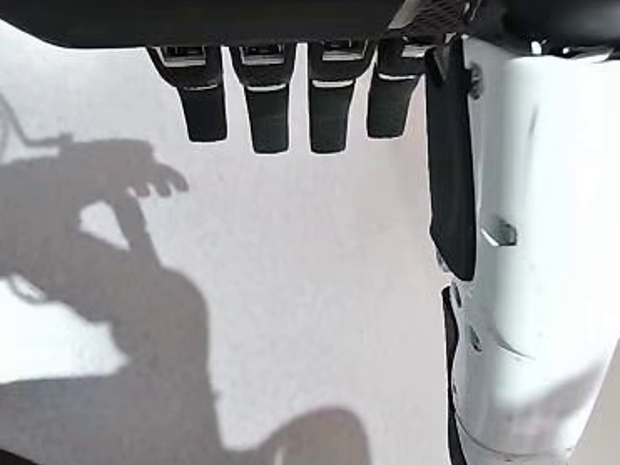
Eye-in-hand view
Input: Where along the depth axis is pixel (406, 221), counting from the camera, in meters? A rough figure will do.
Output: 0.80 m
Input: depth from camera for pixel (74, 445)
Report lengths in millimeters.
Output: 569 mm
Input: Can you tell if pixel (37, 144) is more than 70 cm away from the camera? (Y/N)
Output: N
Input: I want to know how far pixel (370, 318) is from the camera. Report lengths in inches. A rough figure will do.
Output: 30 in
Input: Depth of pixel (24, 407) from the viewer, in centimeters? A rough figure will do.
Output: 55 cm
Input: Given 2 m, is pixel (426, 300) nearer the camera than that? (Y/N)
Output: Y
